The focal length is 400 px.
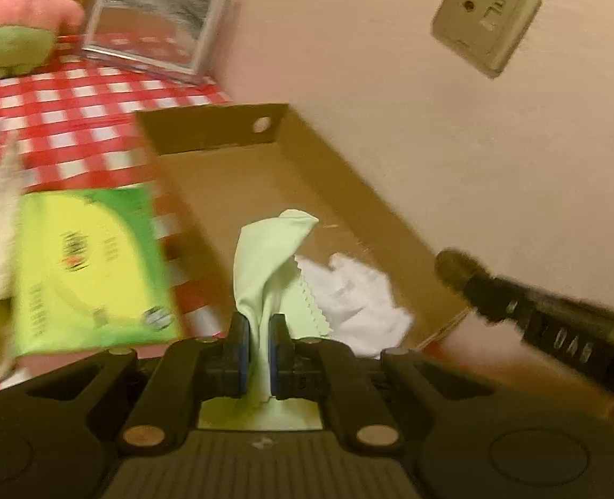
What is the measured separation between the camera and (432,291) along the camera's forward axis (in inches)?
15.98

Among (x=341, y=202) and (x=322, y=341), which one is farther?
(x=341, y=202)

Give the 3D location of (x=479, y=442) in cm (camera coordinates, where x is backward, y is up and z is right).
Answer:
(-5.7, -3.2, 2.9)

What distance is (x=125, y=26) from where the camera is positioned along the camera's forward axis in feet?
1.62

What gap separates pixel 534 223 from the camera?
312 mm

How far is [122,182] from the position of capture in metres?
0.38

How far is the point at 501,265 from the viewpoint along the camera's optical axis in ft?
1.13

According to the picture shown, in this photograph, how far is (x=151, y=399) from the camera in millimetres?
68

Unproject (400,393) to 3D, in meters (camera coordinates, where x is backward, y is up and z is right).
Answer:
(-0.080, -0.031, 0.021)

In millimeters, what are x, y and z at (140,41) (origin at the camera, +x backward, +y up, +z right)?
(-512, 318, -248)

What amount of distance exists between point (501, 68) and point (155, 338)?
13.48 inches

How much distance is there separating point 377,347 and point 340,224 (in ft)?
0.58

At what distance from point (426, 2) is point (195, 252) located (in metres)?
0.32

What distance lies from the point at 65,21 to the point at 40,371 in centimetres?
53.4

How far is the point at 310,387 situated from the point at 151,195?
1.096ft

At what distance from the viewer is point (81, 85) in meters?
0.47

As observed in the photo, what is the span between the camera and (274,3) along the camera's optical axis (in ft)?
1.57

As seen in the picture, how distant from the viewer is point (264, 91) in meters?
0.54

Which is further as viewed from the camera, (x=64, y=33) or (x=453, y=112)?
(x=64, y=33)

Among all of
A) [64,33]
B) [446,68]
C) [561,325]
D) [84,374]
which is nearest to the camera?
[84,374]

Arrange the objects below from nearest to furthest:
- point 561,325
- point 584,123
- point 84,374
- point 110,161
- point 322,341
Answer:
point 84,374, point 322,341, point 561,325, point 584,123, point 110,161

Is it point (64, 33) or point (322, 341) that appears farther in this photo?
point (64, 33)

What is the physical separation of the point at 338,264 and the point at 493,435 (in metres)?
0.34
